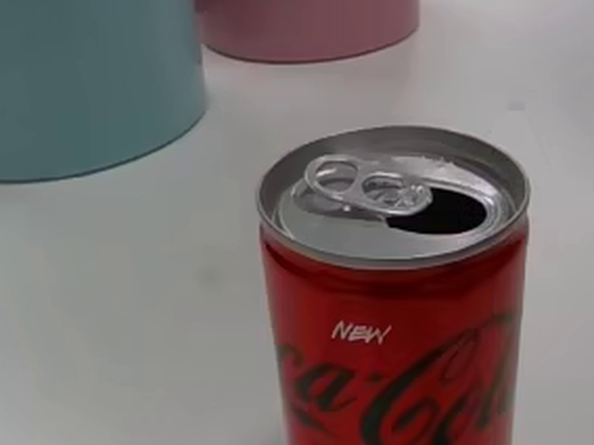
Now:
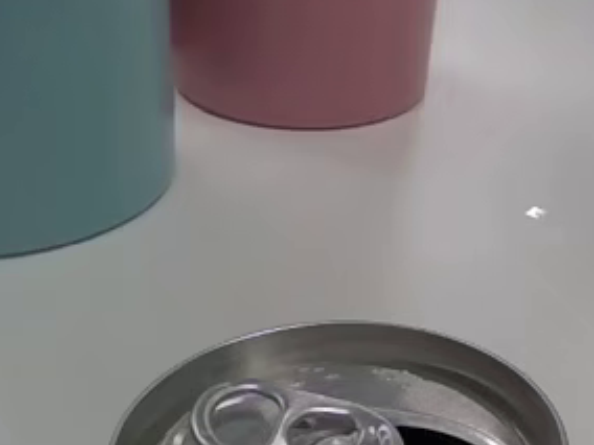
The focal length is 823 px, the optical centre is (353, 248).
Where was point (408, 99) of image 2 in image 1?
[401, 30]
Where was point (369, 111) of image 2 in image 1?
[368, 42]
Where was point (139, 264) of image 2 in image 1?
[182, 173]
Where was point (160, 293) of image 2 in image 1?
[201, 191]
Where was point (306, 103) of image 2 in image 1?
[313, 39]
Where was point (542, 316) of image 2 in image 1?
hidden
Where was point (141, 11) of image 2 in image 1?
out of view
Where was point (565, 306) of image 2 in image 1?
[537, 171]
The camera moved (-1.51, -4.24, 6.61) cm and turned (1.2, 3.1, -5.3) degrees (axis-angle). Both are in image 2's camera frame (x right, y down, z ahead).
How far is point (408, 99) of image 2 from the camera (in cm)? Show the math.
Same point in image 1: (401, 30)
Lens distortion: small
Without the rotation = (401, 30) rotated by (-1.2, -3.1, 5.3) degrees = (375, 52)
Parallax in y = 52 - 99 = -47 px
Pixels from centre = 52 - 248 = -196 px
Depth = (focal length * move down - pixels from centre * move ahead) / parallax = (823 * (-4.24) - (-196) * 6.61) / (-47) = (-3489.52 - (-1295.56)) / (-47) = -2193.96 / (-47) = 46.7 cm
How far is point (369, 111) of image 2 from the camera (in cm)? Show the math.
Same point in image 1: (368, 42)
Lens distortion: small
Without the rotation = (368, 42) rotated by (-1.2, -3.1, 5.3) degrees = (342, 60)
Parallax in y = 60 - 111 = -51 px
Pixels from centre = 60 - 248 = -188 px
Depth = (focal length * move down - pixels from centre * move ahead) / parallax = (823 * (-4.24) - (-188) * 6.61) / (-51) = (-3489.52 - (-1242.68)) / (-51) = -2246.84 / (-51) = 44.1 cm
